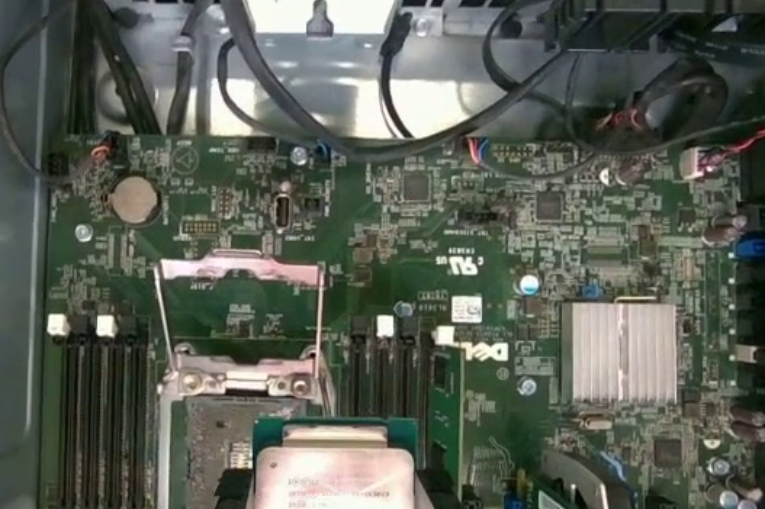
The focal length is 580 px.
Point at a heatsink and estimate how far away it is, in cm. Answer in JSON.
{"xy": [617, 344], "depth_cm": 23.6}
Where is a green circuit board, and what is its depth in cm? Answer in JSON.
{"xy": [437, 241], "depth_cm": 25.2}
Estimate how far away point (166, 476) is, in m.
0.247
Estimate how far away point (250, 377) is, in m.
0.243
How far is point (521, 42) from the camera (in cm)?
27.0
